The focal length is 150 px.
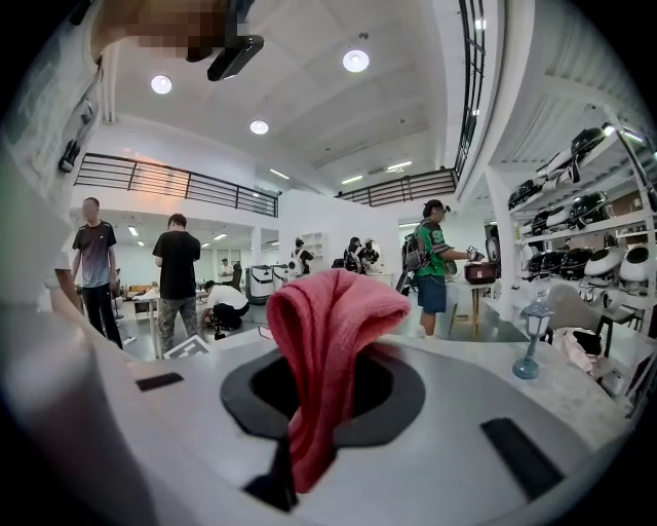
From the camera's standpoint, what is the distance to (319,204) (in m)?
4.042

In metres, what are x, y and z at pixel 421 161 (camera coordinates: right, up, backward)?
(3.698, 3.769, -5.033)

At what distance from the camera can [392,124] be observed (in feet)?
12.706

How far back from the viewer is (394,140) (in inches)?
175.13

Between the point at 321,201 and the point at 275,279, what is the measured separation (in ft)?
8.214

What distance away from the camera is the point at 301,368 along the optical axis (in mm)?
72

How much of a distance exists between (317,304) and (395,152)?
677.0 cm

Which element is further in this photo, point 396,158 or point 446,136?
point 396,158

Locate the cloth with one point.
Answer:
(334,307)

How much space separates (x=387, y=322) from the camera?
8.3 cm

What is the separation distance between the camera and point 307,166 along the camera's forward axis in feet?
19.108

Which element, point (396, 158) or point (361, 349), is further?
point (396, 158)

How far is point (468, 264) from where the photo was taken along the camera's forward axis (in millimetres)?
1302

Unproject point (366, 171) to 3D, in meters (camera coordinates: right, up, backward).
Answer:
(1.650, 3.668, -6.036)

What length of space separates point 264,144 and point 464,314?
6.515 m

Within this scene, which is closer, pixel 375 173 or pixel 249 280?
pixel 249 280

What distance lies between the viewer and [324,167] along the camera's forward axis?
19.417 feet

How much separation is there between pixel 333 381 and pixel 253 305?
4.082 meters
